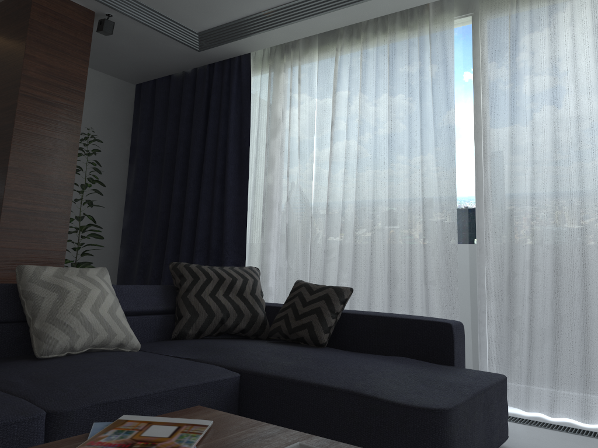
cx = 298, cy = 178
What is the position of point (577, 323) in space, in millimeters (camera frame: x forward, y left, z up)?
(2743, -1483, -774)

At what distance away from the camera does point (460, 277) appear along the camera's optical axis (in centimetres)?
329

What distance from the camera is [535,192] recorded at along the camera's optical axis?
296cm

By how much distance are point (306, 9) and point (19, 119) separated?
2.05 metres

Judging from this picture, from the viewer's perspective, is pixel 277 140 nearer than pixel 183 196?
Yes

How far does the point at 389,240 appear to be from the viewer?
3458 millimetres

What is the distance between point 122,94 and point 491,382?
4.36m

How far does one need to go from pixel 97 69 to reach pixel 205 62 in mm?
1124

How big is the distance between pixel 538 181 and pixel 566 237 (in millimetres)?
349

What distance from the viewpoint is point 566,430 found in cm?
256

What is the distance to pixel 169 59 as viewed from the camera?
464 cm

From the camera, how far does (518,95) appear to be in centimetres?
308

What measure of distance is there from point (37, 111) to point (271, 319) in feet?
6.75

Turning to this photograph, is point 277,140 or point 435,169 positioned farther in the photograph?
point 277,140

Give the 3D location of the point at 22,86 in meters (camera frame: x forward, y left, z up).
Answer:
(3.35, 1.80, 0.60)

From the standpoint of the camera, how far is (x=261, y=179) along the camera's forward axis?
4.29 meters

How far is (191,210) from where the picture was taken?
4542 mm

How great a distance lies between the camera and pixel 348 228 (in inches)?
147

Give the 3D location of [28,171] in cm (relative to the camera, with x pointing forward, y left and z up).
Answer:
(335, 175, 4)

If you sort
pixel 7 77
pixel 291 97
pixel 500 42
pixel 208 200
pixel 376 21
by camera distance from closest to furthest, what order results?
pixel 500 42
pixel 7 77
pixel 376 21
pixel 291 97
pixel 208 200

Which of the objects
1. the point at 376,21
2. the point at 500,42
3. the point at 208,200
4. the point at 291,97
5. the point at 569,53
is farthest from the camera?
the point at 208,200

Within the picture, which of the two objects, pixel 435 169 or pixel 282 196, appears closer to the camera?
pixel 435 169

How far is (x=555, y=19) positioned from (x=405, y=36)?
102cm
